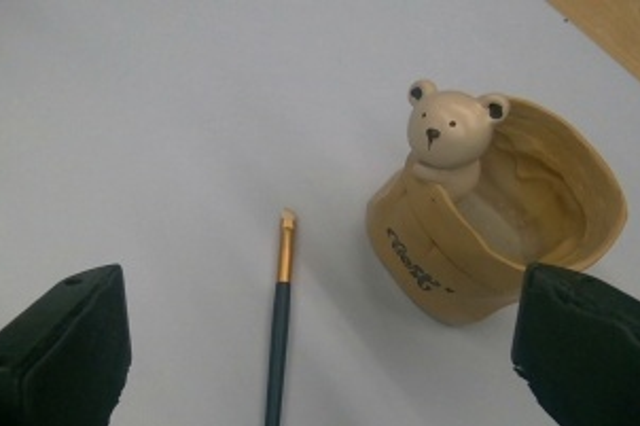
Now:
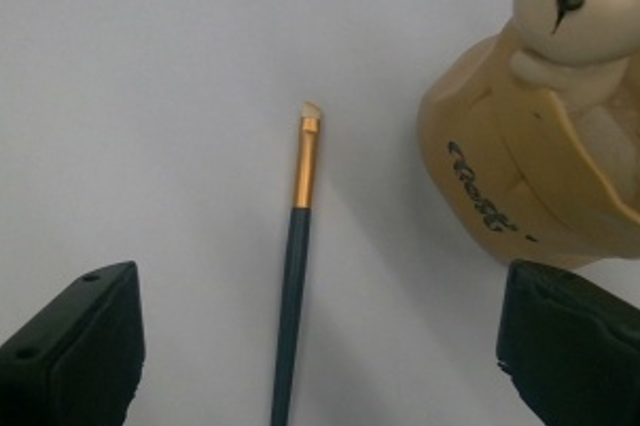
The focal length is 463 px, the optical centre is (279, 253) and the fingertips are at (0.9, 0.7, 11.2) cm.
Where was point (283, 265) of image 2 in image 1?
[269, 324]
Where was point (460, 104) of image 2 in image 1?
[390, 202]
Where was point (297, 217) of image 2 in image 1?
[281, 289]
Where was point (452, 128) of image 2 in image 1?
[387, 218]
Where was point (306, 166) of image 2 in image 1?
[286, 253]
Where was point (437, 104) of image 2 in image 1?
[376, 204]
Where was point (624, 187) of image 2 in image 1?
[504, 250]
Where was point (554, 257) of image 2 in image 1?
[470, 304]
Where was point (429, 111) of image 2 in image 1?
[372, 210]
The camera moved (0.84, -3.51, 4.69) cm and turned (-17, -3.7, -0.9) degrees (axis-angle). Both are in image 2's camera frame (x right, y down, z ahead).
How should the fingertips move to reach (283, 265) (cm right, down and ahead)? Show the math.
Same point in image 1: (269, 324)
Lens distortion: small
Corrected for the turn = (269, 324) rotated by (17, 3.7, 0.9) degrees = (299, 186)
Parallax in y = 186 - 265 = -79 px
Pixels from centre = 186 - 253 = -67 px
Depth = (focal length · move down - pixels from centre · move ahead) / parallax = (463 · (-3.51) - (-67) · 4.69) / (-79) = (-1625.13 - (-314.23)) / (-79) = -1310.9 / (-79) = 16.6 cm
Right of the camera = (x - centre x) · depth / focal length = (283 - 279) · 16.6 / 463 = 0.1 cm
Down from the camera = (y - centre y) · depth / focal length = (265 - 253) · 16.6 / 463 = 0.4 cm
From the fingertips = (right, down, depth) - fingertips = (0.1, 0.4, 16.6) - (0.9, 0.7, 11.2) = (-0.8, -0.3, 5.4) cm
Would closing now pinch that exact spot? no
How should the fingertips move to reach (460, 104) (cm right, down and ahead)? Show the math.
Same point in image 1: (390, 202)
Lens distortion: small
Corrected for the turn = (390, 202) rotated by (17, 3.7, 0.9) degrees = (435, 53)
Parallax in y = 53 - 104 = -51 px
Pixels from centre = 53 - 253 = -200 px
Depth = (focal length · move down - pixels from centre · move ahead) / parallax = (463 · (-3.51) - (-200) · 4.69) / (-51) = (-1625.13 - (-938)) / (-51) = -687.13 / (-51) = 13.5 cm
Right of the camera = (x - centre x) · depth / focal length = (460 - 279) · 13.5 / 463 = 5.3 cm
Down from the camera = (y - centre y) · depth / focal length = (104 - 253) · 13.5 / 463 = -4.3 cm
From the fingertips = (right, down, depth) - fingertips = (5.3, -4.3, 13.5) - (0.9, 0.7, 11.2) = (4.4, -5.0, 2.3) cm
Would closing now pinch that exact spot? no
